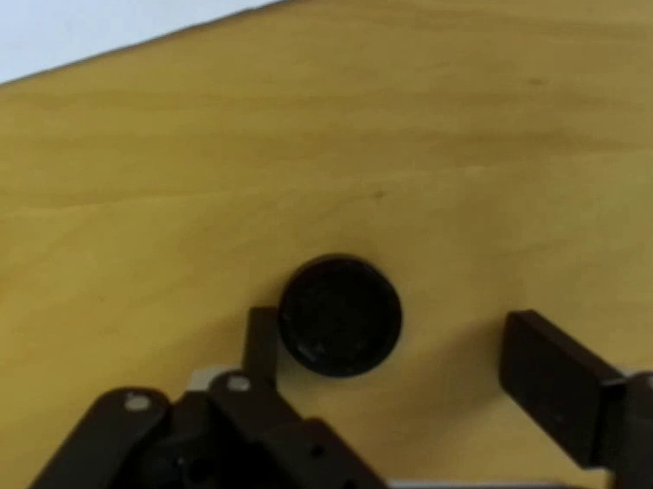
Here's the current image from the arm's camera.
Which one is closer up, pixel (581, 372) or pixel (353, 200)?
1) pixel (581, 372)
2) pixel (353, 200)
Answer: 1) pixel (581, 372)
Range to pixel (493, 168)?
1) 24.7 cm
2) 16.1 cm
Answer: 2) 16.1 cm
Camera distance of pixel (20, 123)?
1) 15.6 cm
2) 60.3 cm
3) 8.0 cm
4) 30.7 cm
Answer: 1) 15.6 cm
Range to pixel (350, 365)?
1) 34.2 cm
2) 7.6 cm
3) 16.1 cm
4) 72.5 cm
Answer: 3) 16.1 cm
Checking: how far is pixel (496, 267) from my camera right now?
1) 9.6 cm
2) 28.2 cm
3) 16.5 cm
Answer: 3) 16.5 cm
At what distance from the camera does pixel (387, 392) appear?
1) 11.9 cm
2) 16.9 cm
Answer: 2) 16.9 cm
